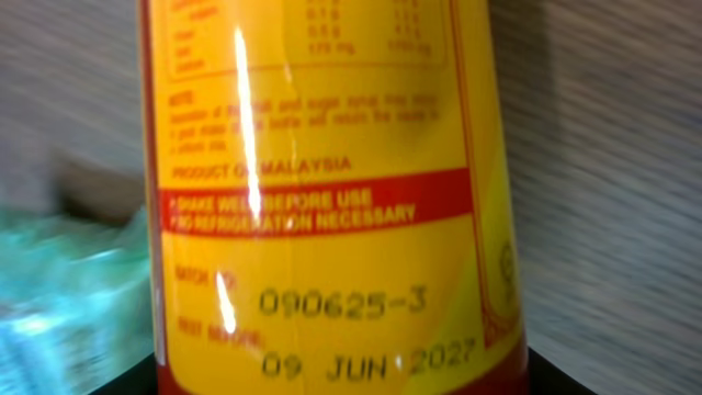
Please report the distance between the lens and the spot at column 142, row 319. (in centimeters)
Around 8.6 centimeters
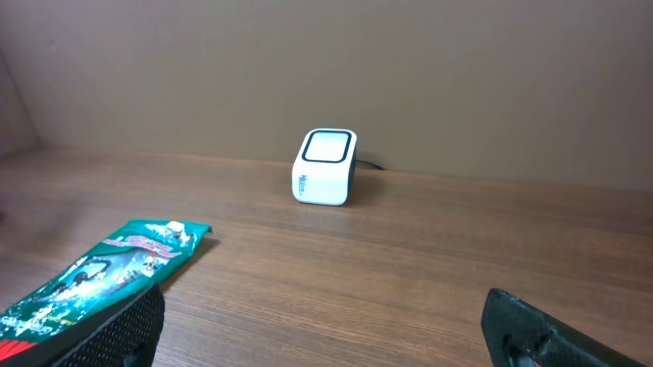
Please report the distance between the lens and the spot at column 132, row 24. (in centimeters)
Around 66.7 centimeters
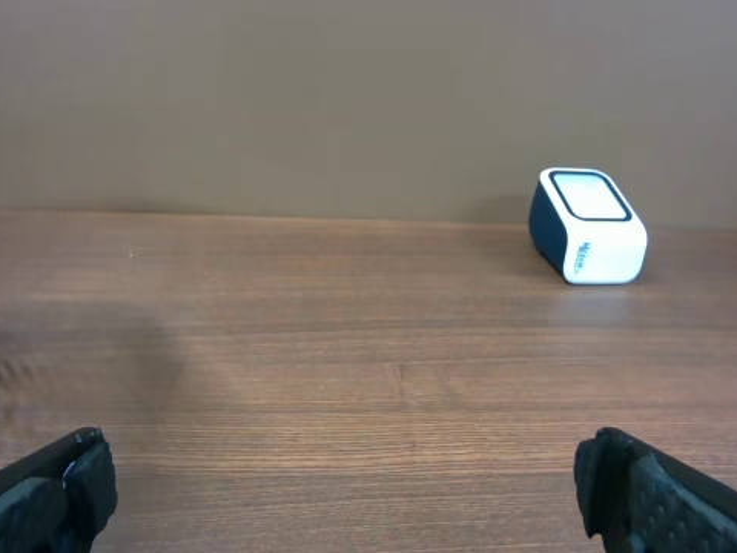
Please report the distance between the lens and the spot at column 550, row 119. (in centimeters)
Around 59.7 centimeters
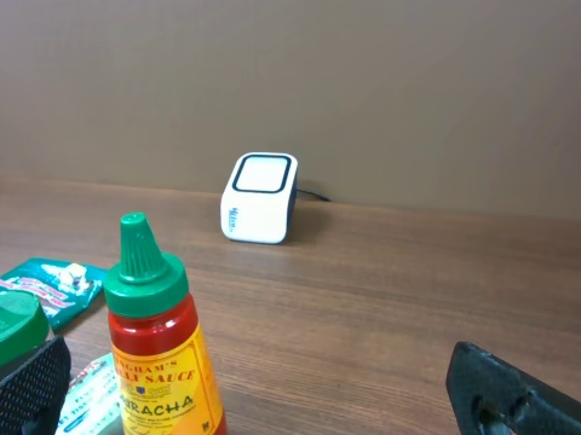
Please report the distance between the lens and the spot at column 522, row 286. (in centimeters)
Around 44.2 centimeters
